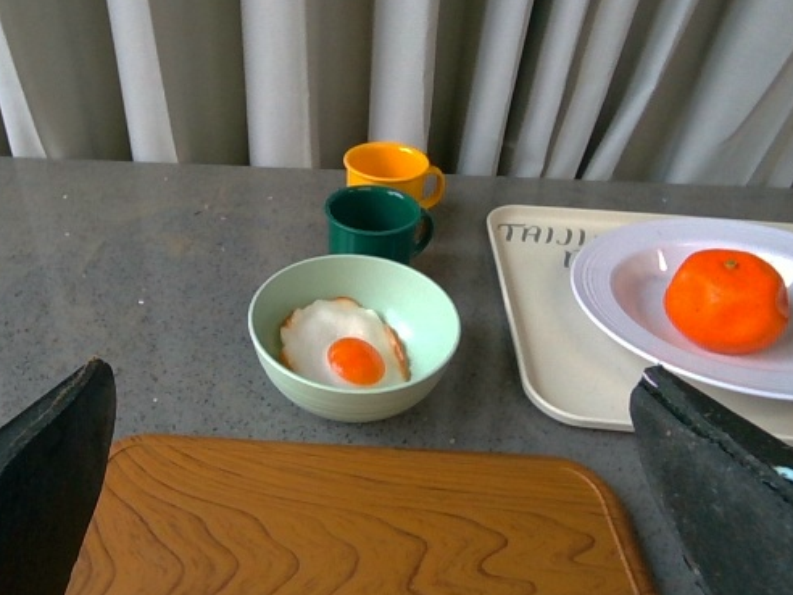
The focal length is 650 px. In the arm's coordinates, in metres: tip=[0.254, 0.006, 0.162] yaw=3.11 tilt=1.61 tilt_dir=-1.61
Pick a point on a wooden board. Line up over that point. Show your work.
Wooden board: at (344, 537)
Going straight down, the gripper lands: below the image
Error right in the image ≈ 0.015 m
Error up in the image ≈ 0.132 m
Image right, in the arm's axes = (cos(yaw), sin(yaw)) = (cos(3.11), sin(3.11)) = (-1.000, 0.032)
Image up, in the arm's axes = (-sin(yaw), cos(yaw)) = (-0.032, -1.000)
Move = error right · image right + error up · image up = 0.015 · (-1.000, 0.032) + 0.132 · (-0.032, -1.000) = (-0.019, -0.132) m
New position = tip + move = (0.254, 0.006) + (-0.019, -0.132) = (0.235, -0.126) m
Distance to move = √((-0.019)² + (-0.132)²) = 0.133 m
Lined up before the move (within 0.02 m)? 0.133 ≥ 0.02, so no
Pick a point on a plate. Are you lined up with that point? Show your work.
Plate: at (626, 312)
Going straight down, the gripper lands: below the image
Error right in the image ≈ 0.235 m
Error up in the image ≈ 0.318 m
Image right, in the arm's axes = (cos(yaw), sin(yaw)) = (cos(3.11), sin(3.11)) = (-1.000, 0.032)
Image up, in the arm's axes = (-sin(yaw), cos(yaw)) = (-0.032, -1.000)
Move = error right · image right + error up · image up = 0.235 · (-1.000, 0.032) + 0.318 · (-0.032, -1.000) = (-0.245, -0.310) m
New position = tip + move = (0.254, 0.006) + (-0.245, -0.310) = (0.009, -0.304) m
Distance to move = √((-0.245)² + (-0.310)²) = 0.395 m
Lined up (within 0.02 m)? 0.395 ≥ 0.02, so no
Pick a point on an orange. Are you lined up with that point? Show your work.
Orange: at (726, 299)
Going straight down, the gripper lands: below the image
Error right in the image ≈ 0.270 m
Error up in the image ≈ 0.271 m
Image right, in the arm's axes = (cos(yaw), sin(yaw)) = (cos(3.11), sin(3.11)) = (-1.000, 0.032)
Image up, in the arm's axes = (-sin(yaw), cos(yaw)) = (-0.032, -1.000)
Move = error right · image right + error up · image up = 0.270 · (-1.000, 0.032) + 0.271 · (-0.032, -1.000) = (-0.279, -0.262) m
New position = tip + move = (0.254, 0.006) + (-0.279, -0.262) = (-0.025, -0.256) m
Distance to move = √((-0.279)² + (-0.262)²) = 0.383 m
Lined up (within 0.02 m)? 0.383 ≥ 0.02, so no
